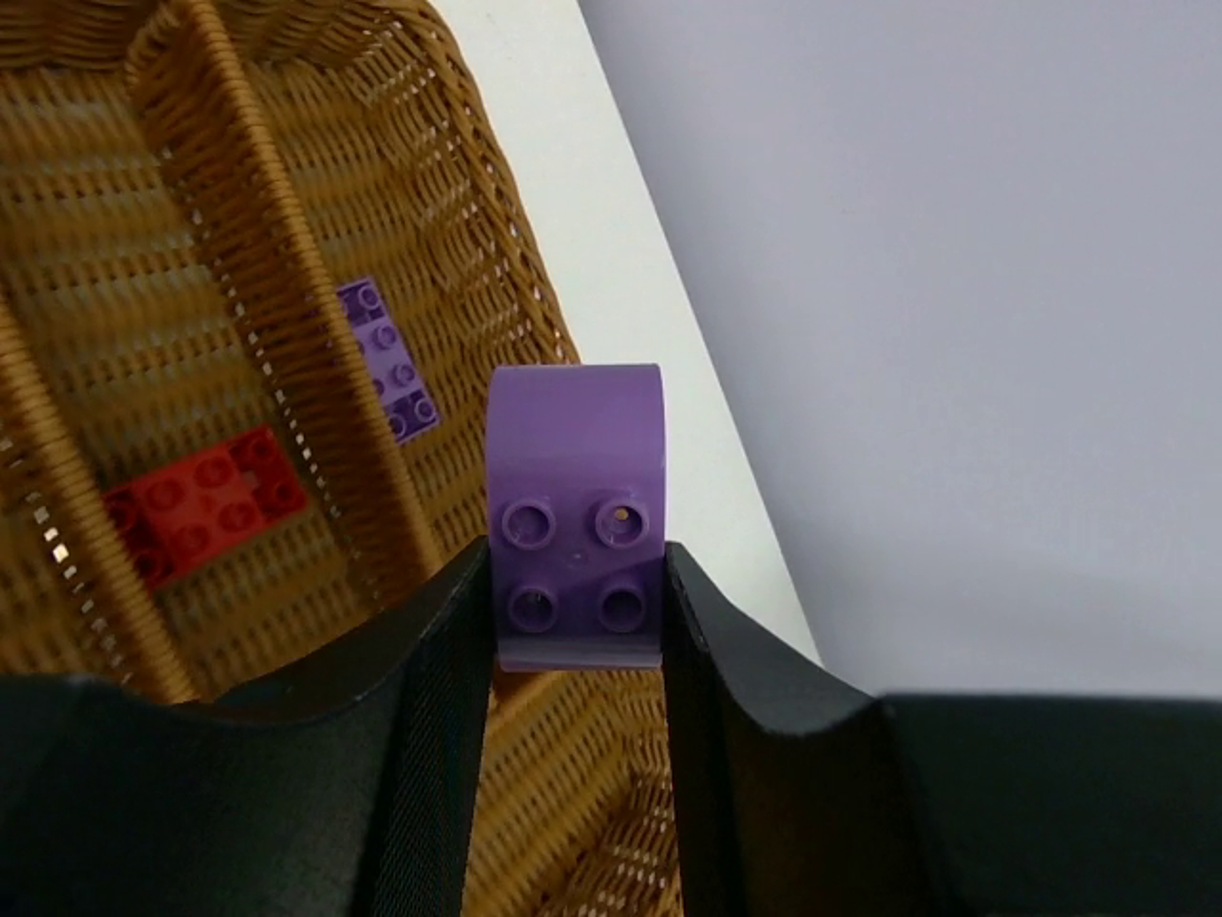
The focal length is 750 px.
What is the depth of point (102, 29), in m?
0.228
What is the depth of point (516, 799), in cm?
32.2
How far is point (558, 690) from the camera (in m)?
0.348
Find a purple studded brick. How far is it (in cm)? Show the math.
Position in the image: (575, 430)
Edge pixels: (575, 367), (575, 667)
Apparent size = 667 - 367 = 300 px
Real size ≈ 5.4 cm
Distance from the camera = focal length * real size / apparent size = 750 * 5.4 / 300 = 13.5 cm
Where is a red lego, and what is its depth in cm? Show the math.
Position in the image: (205, 505)
Edge pixels: (186, 461), (229, 548)
Apparent size = sqrt((229 - 186)^2 + (548 - 461)^2) = 97 px
Real size ≈ 3.0 cm
Distance from the camera = focal length * real size / apparent size = 750 * 3.0 / 97 = 23.2 cm
